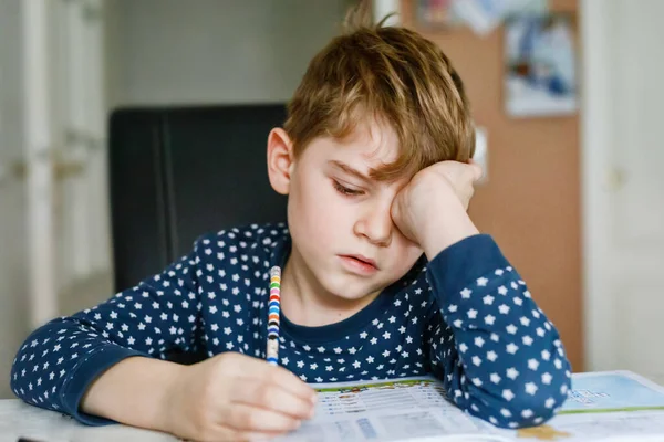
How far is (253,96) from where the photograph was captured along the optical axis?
3.76m

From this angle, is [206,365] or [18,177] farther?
[18,177]

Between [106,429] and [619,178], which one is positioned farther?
[619,178]

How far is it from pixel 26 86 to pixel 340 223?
1.87 meters

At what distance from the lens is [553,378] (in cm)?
64

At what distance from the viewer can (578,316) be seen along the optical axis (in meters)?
2.54

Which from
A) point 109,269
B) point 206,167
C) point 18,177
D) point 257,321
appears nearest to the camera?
point 257,321

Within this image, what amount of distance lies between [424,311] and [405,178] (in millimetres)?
182

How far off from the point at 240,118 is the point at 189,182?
137 millimetres

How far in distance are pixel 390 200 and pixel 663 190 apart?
2053mm

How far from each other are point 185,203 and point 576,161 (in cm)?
175

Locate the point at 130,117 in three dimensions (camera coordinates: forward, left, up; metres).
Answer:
(1.17, 0.34, 0.17)

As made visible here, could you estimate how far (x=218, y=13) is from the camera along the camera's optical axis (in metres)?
3.79

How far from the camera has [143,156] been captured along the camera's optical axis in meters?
1.16

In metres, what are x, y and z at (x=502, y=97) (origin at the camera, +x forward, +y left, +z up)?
(2.47, -0.60, 0.44)

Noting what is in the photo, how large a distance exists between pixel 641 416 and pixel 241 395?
0.36m

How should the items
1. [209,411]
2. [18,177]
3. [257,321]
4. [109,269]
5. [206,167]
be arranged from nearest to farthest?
[209,411], [257,321], [206,167], [18,177], [109,269]

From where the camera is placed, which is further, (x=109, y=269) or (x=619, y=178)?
(x=109, y=269)

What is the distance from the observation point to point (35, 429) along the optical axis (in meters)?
0.65

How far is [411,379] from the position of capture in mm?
803

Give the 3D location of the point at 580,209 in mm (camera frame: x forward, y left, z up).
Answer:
(2510, -890, 42)

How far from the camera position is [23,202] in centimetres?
229

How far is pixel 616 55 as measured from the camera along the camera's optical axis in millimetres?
2539
